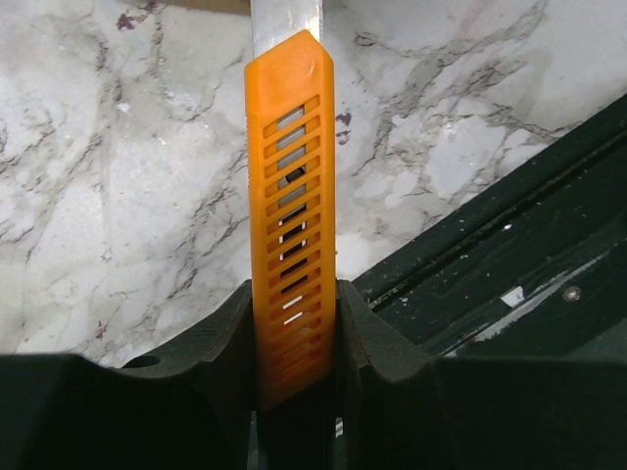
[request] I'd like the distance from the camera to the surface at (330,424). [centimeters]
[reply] about 11.3 centimeters
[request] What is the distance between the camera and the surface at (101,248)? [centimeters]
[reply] about 25.1 centimeters
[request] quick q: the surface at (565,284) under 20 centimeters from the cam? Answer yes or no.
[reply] no
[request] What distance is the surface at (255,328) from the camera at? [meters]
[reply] about 0.108 meters
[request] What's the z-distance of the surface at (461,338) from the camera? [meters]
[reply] about 0.290 meters
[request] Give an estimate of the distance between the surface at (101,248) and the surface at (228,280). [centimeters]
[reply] about 8.6 centimeters
